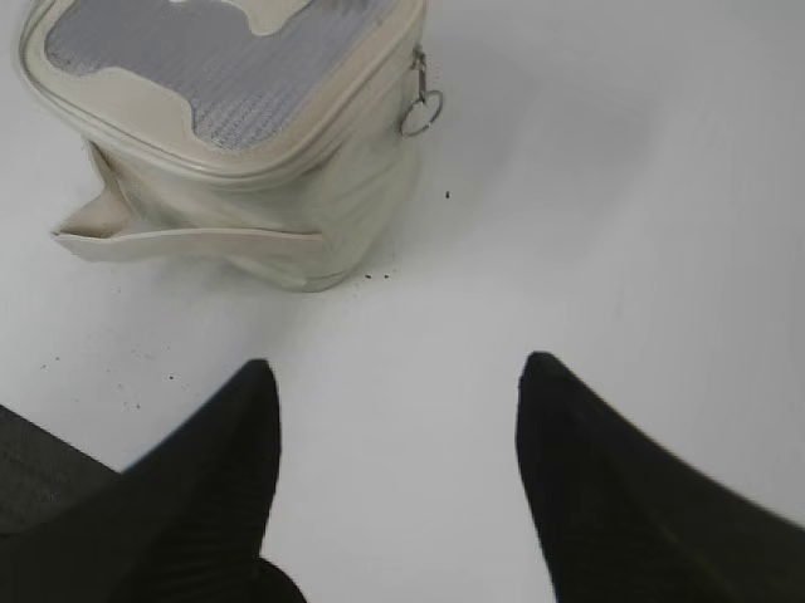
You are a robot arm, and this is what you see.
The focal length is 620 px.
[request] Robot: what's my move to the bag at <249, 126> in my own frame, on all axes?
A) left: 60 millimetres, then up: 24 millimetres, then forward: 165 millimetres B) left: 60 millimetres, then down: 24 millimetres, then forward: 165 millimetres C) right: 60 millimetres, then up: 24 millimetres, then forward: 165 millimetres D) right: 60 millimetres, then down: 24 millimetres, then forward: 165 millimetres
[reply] A
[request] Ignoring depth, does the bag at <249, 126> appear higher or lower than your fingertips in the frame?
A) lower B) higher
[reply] B
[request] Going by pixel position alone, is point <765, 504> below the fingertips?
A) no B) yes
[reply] B
